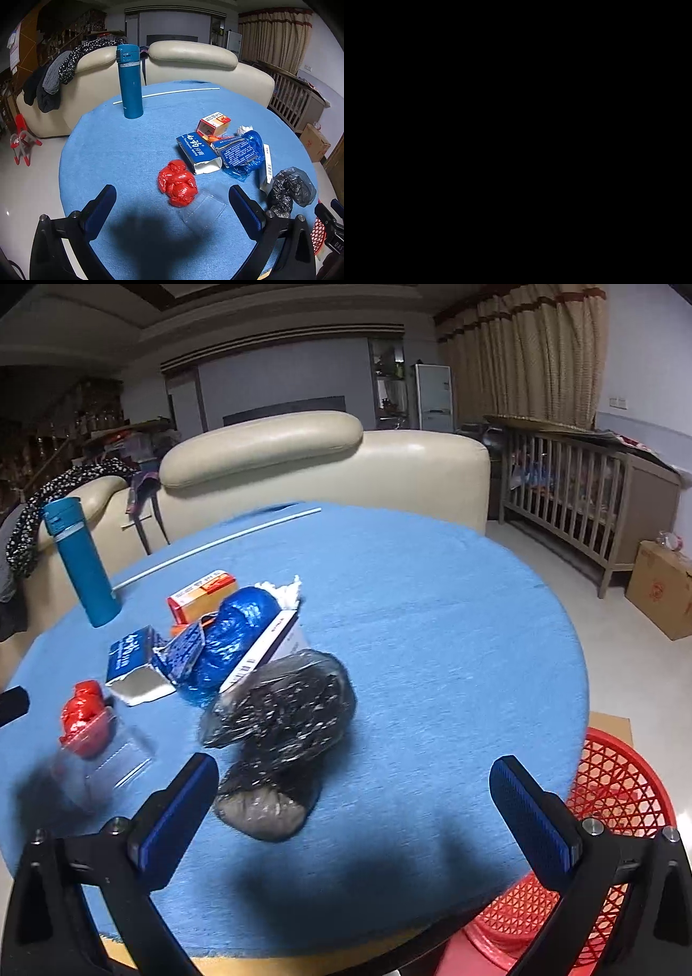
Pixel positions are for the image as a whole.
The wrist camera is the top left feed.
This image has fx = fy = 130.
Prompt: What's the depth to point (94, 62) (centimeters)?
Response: Roughly 55.2 centimeters

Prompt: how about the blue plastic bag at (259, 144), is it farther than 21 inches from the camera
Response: No

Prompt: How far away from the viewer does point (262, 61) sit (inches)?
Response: Roughly 62.5 inches

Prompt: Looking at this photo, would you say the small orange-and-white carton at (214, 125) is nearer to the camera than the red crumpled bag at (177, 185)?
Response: No

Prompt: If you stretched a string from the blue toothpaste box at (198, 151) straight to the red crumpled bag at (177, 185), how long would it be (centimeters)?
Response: Roughly 8.1 centimeters

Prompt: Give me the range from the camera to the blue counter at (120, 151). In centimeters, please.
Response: Roughly 28.9 centimeters

